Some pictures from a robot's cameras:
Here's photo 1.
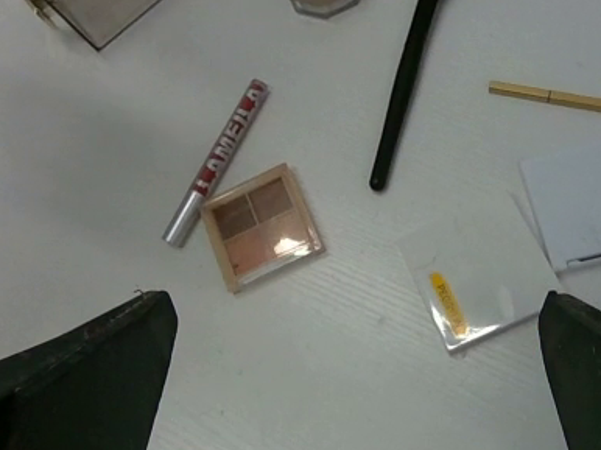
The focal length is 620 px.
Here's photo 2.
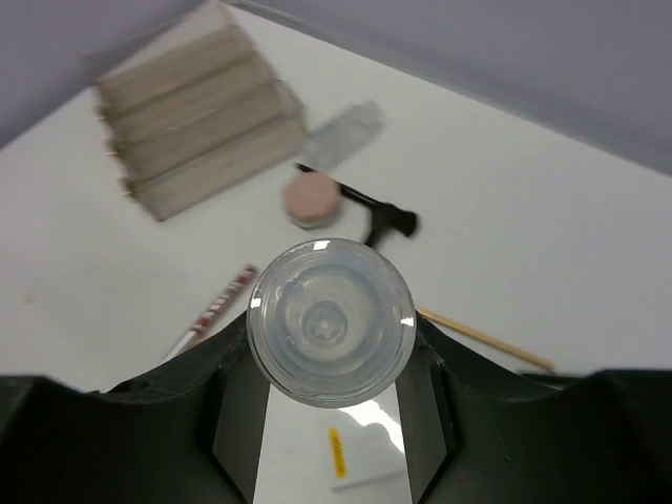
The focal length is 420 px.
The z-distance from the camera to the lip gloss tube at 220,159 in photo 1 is 43 cm.
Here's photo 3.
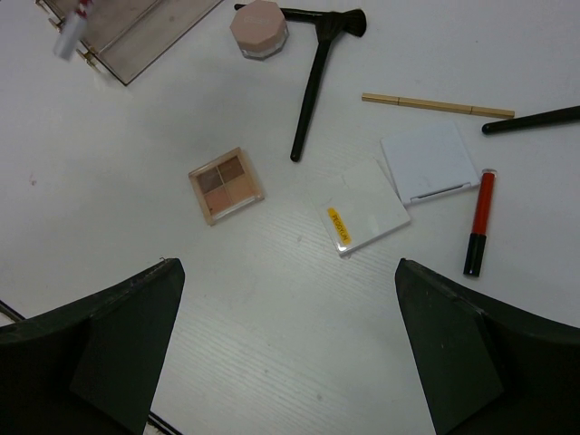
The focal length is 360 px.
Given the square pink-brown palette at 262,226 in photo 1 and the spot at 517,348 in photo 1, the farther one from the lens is the square pink-brown palette at 262,226 in photo 1.
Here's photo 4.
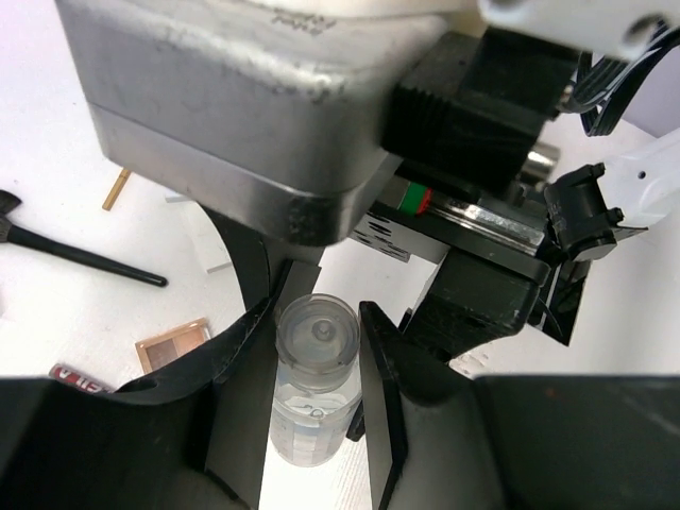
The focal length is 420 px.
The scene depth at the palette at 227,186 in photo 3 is 39 cm.
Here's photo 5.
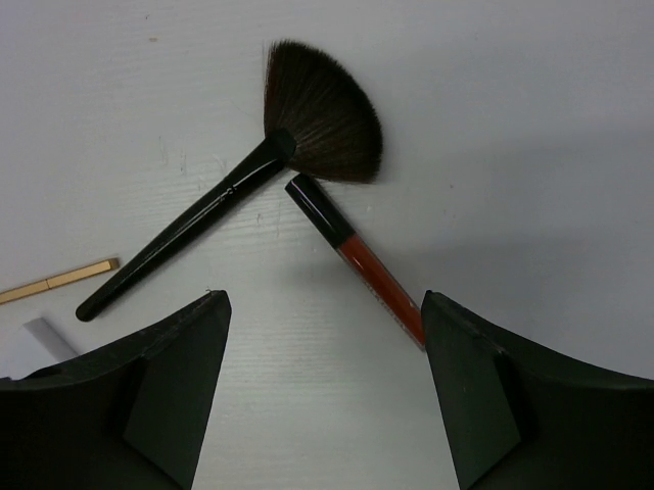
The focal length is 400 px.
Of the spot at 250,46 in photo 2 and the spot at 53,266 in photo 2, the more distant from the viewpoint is the spot at 250,46 in photo 2.
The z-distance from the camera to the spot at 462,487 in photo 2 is 7 cm.
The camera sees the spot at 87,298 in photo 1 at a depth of 44 cm.
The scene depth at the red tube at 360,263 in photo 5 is 19 cm.
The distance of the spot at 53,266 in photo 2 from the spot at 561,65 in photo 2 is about 66 cm.
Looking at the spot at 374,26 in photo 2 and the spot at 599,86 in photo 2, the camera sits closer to the spot at 599,86 in photo 2.
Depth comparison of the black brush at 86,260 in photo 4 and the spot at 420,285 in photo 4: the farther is the spot at 420,285 in photo 4.
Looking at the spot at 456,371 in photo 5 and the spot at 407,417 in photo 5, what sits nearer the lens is the spot at 456,371 in photo 5.
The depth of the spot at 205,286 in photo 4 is 42 cm.
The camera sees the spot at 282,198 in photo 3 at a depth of 38 cm.
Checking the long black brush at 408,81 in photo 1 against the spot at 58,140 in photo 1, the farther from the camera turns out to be the spot at 58,140 in photo 1.
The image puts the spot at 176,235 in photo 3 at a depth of 39 cm.
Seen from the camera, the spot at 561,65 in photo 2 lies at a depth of 49 cm.
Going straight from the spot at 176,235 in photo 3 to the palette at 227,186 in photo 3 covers 8 cm.
